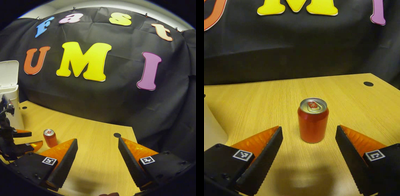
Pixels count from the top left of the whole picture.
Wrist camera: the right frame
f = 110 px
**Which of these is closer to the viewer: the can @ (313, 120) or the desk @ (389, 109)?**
The can

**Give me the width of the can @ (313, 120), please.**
5.5 centimeters

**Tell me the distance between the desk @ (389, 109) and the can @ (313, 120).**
33.0 centimeters

